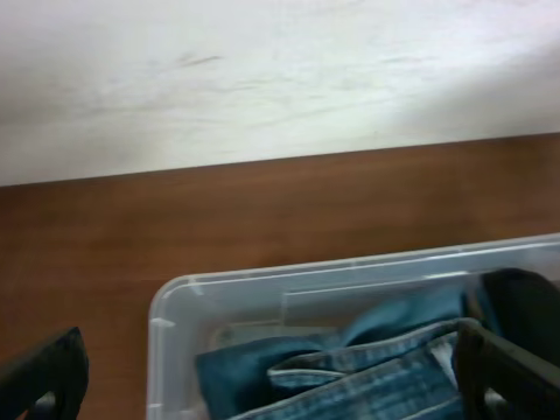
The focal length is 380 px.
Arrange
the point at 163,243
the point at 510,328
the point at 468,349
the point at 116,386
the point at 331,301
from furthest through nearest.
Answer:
the point at 163,243, the point at 116,386, the point at 331,301, the point at 510,328, the point at 468,349

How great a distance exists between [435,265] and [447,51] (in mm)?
203

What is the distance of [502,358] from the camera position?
0.076 meters

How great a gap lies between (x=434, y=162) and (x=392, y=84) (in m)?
0.137

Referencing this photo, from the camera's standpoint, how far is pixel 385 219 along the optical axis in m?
0.447

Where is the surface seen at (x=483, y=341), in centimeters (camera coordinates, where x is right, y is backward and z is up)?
(4.5, -8.3, -2.9)

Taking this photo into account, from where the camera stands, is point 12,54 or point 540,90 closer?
point 12,54

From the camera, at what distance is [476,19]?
0.322 metres

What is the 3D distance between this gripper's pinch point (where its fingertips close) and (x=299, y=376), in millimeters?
201

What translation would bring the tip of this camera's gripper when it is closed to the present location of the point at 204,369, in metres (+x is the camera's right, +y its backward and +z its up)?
(-0.055, -0.194, -0.089)

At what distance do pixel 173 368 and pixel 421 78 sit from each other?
0.348 m

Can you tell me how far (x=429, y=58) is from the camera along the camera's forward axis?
35.8cm

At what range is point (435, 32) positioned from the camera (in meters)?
0.331

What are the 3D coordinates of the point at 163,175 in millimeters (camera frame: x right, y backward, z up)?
(-154, -497, 45)

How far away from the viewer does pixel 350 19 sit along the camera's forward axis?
12.37 inches

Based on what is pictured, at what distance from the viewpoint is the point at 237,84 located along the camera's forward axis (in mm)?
372

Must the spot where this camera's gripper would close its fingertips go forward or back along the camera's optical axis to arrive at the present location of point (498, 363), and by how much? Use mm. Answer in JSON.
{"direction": "back", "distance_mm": 18}

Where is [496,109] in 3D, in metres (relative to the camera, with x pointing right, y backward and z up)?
(0.245, -0.432, 0.114)

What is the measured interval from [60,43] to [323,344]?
0.330m

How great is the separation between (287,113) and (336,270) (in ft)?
0.677

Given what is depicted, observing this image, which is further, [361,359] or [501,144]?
[501,144]

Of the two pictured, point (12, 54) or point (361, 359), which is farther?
point (12, 54)

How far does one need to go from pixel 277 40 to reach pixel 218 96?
0.287ft

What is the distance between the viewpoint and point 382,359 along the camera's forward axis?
0.278 metres

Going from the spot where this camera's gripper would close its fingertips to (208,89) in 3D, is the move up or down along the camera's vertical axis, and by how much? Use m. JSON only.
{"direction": "up", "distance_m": 0.154}

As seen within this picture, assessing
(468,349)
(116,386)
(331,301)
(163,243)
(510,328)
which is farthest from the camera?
(163,243)

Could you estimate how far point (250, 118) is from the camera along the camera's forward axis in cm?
41.9
